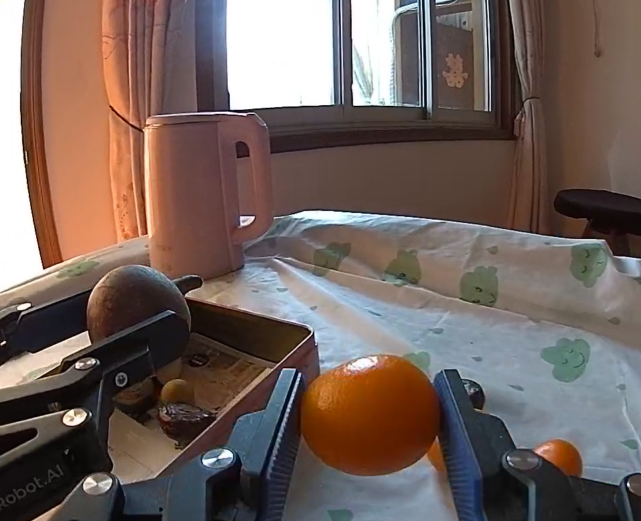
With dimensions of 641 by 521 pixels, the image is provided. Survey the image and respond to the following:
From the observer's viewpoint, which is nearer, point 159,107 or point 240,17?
point 159,107

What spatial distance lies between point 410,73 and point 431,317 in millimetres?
1726

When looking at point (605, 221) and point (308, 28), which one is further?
point (605, 221)

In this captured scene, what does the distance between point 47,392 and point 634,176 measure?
8.676ft

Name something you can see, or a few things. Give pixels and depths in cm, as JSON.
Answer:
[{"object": "tablecloth", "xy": [595, 414], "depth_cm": 23.0}, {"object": "large orange", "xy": [371, 414], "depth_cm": 9.6}]

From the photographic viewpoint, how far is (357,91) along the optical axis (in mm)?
1629

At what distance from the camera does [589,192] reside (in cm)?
190.7

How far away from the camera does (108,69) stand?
0.927 m

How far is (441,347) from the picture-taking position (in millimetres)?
340

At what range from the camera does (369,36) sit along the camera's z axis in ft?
5.256

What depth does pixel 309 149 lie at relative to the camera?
1443 mm

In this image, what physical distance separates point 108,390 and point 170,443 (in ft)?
0.524

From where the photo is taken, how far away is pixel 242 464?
7.6cm

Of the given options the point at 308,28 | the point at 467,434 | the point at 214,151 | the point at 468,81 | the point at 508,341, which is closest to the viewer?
the point at 467,434

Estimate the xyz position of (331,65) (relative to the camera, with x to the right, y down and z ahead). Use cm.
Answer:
(3.0, -78.4, 152.2)

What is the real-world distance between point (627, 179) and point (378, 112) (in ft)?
5.156

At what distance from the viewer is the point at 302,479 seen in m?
0.217

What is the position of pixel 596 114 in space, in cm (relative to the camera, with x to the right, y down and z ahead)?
(162.7, -90.7, 195.0)
